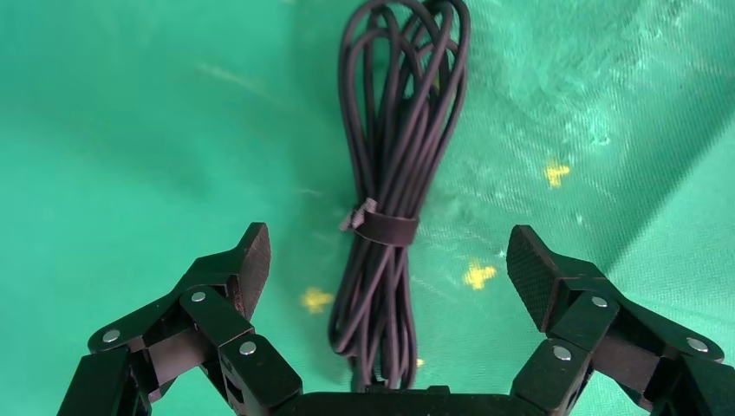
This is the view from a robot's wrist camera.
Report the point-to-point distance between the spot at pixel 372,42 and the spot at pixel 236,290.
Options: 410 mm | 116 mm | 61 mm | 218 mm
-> 116 mm
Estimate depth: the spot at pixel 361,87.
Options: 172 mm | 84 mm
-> 172 mm
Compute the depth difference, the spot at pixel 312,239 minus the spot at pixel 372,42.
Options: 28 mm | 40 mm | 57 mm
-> 28 mm
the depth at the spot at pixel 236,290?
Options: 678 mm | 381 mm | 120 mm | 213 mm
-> 120 mm
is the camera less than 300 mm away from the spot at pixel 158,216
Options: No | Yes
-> Yes
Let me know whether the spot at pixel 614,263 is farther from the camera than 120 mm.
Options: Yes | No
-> Yes
